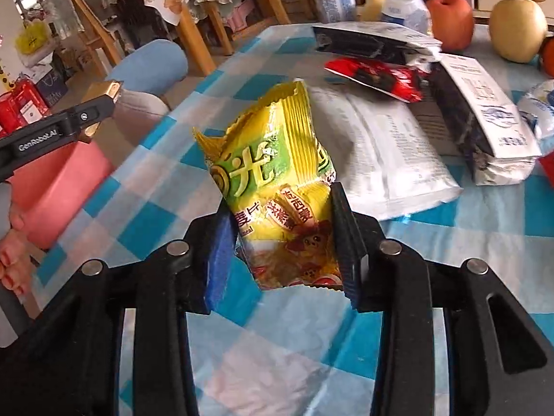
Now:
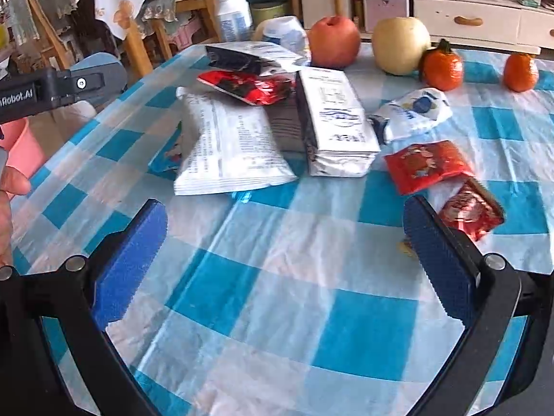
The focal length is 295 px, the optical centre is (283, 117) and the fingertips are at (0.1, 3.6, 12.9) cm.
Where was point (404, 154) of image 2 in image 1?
out of view
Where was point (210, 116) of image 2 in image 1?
[354, 118]
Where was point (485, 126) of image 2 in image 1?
out of view
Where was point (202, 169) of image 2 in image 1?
[365, 190]
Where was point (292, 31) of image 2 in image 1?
[417, 11]
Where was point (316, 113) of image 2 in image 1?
[478, 112]
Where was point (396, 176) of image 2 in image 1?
out of view
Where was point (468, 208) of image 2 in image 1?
out of view
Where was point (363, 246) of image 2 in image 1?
[533, 261]
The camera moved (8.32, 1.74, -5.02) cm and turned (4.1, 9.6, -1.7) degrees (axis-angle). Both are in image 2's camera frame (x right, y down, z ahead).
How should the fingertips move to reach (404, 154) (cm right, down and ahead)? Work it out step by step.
Match in image 1: out of view, so can't triangulate
Depth by eye ~ 23.3 cm
Right of the camera ~ 10.2 cm
Down from the camera ~ 3.2 cm
Offset = (right, down, depth) - fingertips = (10.2, 3.2, 23.3) - (0.1, 3.6, 12.9) = (10.1, -0.4, 10.4) cm
Between the fingers? no
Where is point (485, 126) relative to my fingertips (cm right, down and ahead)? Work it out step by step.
Match in image 1: out of view, so can't triangulate
Depth by eye ~ 26.0 cm
Right of the camera ~ 21.4 cm
Down from the camera ~ 1.0 cm
Offset = (right, down, depth) - fingertips = (21.4, 1.0, 26.0) - (0.1, 3.6, 12.9) = (21.3, -2.6, 13.1) cm
Between the fingers? no
